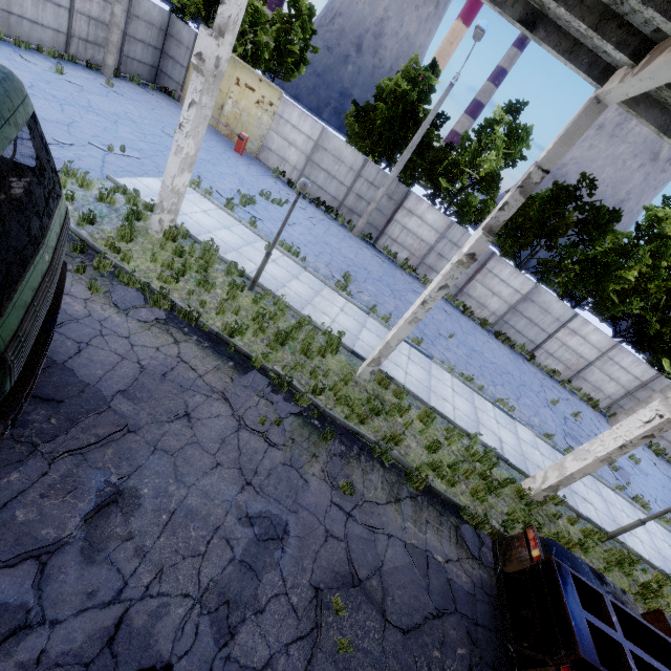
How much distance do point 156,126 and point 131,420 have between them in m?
15.9

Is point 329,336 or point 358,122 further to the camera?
point 358,122

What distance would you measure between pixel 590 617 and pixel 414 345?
8.78 m

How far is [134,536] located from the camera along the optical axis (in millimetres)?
4289

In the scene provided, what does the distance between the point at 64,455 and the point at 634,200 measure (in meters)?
96.7

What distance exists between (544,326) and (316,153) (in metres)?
17.2

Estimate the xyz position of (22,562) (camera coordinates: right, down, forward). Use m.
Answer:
(-3.37, 2.45, 3.62)

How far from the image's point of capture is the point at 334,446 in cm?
721

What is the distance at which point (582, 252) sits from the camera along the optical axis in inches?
853

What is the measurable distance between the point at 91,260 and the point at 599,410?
88.2 ft

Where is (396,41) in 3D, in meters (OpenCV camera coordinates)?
(12.66, -60.70, 69.25)

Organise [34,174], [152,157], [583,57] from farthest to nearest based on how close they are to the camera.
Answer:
[152,157], [583,57], [34,174]

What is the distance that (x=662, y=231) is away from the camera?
68.9 ft

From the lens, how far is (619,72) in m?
5.46

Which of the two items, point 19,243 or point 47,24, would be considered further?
point 47,24

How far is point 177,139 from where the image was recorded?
7.94 meters

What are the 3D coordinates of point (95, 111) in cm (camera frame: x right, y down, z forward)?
(-936, -874, 1310)

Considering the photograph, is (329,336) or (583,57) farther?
(329,336)

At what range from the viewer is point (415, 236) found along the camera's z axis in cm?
2022

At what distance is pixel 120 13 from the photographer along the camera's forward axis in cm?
1544

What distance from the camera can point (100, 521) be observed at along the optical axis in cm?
421

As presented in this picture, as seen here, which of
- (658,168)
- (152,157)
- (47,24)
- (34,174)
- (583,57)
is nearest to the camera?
(34,174)

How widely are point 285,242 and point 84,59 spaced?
1476 cm
